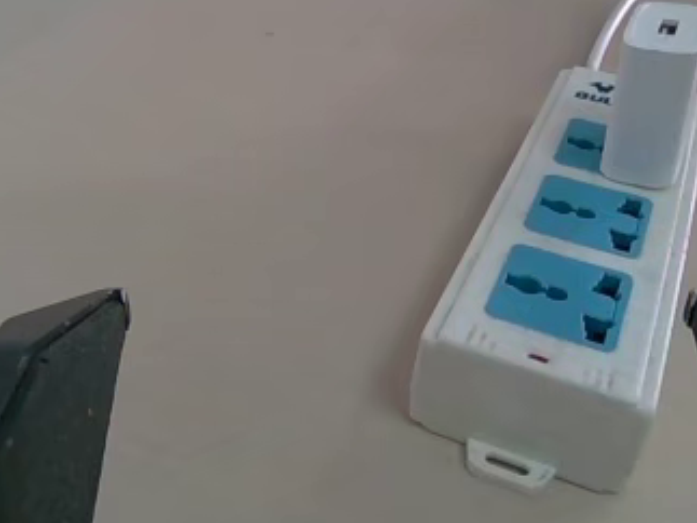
With the least rotation, the arm should get the power strip off the edge of the image. Should the camera yaw right or left?
1: left
2: right
1
Is the right half of the image free of the white charger?
1: no
2: yes
1
